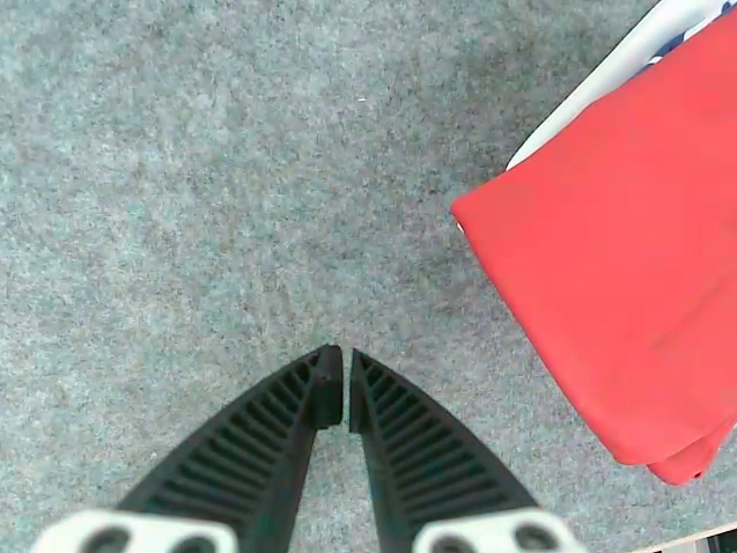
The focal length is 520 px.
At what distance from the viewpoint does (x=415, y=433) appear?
0.101 metres

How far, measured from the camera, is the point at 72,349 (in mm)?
260

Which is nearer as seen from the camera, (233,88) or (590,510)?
(233,88)

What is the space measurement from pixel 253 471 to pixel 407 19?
0.746ft

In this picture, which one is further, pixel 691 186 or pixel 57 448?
pixel 57 448

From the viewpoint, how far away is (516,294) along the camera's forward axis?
0.227 m

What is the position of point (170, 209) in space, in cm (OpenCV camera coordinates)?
(-9.5, -3.2, 25.4)

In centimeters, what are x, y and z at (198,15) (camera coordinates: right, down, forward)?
(-7.8, -12.0, 24.2)

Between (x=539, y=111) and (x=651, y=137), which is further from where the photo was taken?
(x=539, y=111)

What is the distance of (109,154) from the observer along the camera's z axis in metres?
0.247

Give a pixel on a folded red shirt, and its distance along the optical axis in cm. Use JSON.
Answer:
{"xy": [623, 264], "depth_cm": 21.3}

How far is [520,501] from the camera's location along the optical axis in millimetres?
83

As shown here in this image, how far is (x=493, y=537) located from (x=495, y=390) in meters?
0.220

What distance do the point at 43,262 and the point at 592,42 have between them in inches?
11.37

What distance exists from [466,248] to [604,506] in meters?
0.175

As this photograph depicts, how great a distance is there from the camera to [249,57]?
24.6 cm

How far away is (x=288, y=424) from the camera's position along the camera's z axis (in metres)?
0.108

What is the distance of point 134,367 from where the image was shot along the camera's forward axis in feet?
0.864
